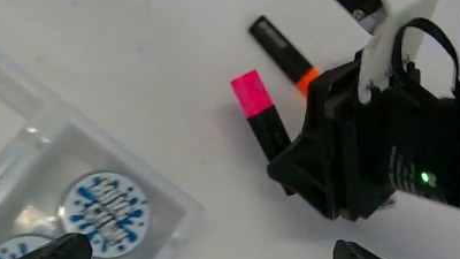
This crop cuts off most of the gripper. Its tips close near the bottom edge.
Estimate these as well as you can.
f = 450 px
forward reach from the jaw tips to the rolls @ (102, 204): 4.2 in
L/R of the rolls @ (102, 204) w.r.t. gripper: left
